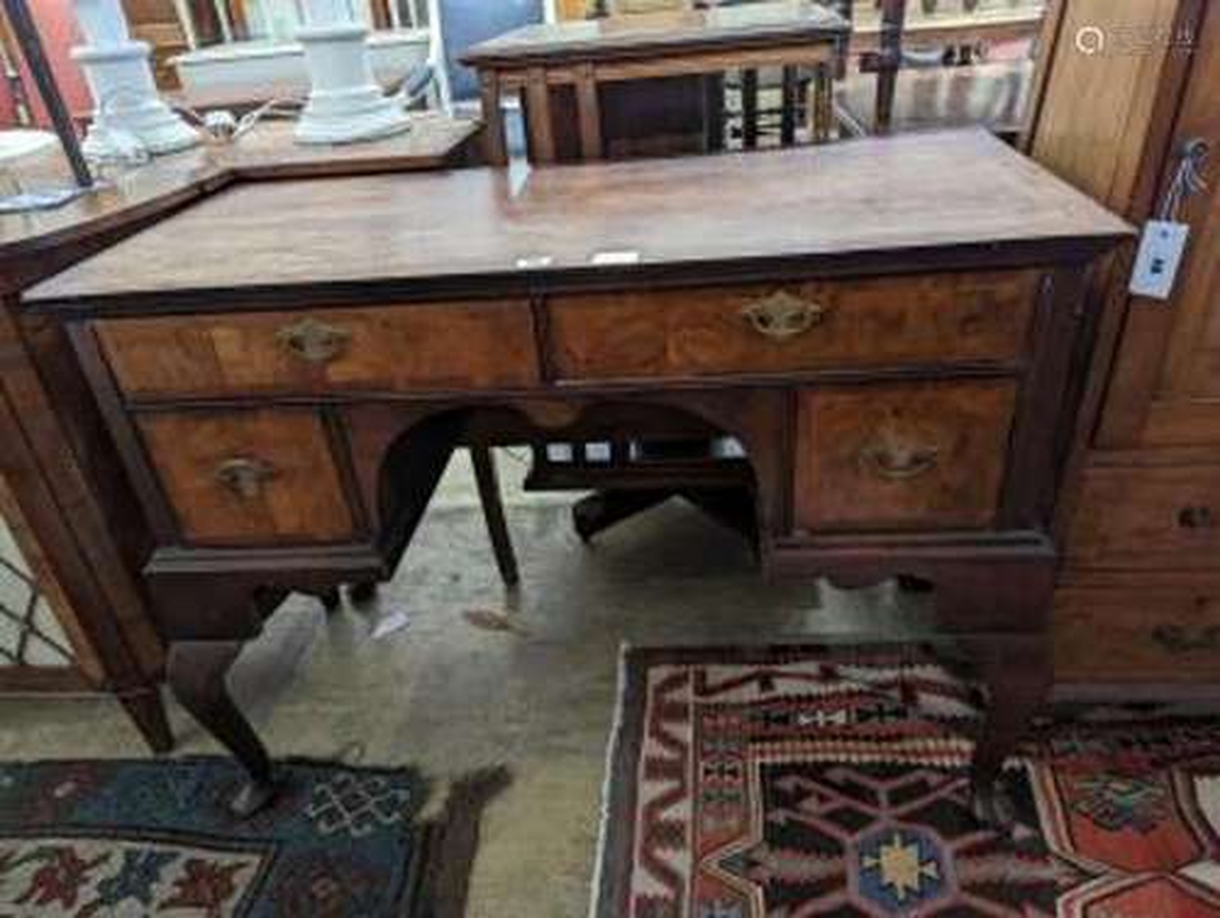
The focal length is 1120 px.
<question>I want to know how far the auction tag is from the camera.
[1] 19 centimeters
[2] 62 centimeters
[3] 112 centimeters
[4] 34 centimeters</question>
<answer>3</answer>
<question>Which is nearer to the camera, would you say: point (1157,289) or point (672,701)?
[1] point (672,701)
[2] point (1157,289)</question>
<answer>2</answer>
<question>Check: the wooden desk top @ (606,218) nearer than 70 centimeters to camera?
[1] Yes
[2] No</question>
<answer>2</answer>
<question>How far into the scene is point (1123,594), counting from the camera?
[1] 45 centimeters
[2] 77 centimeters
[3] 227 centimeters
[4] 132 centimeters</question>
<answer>4</answer>
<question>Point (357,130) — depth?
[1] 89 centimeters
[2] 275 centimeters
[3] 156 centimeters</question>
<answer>3</answer>
